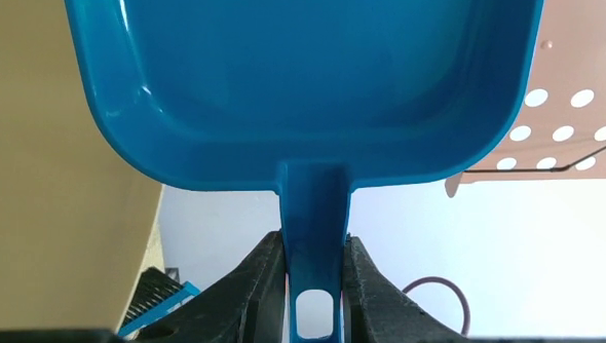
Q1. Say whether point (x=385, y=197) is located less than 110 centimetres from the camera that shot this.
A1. Yes.

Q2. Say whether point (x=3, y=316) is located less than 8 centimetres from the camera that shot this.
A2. No.

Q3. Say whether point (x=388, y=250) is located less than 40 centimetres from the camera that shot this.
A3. No.

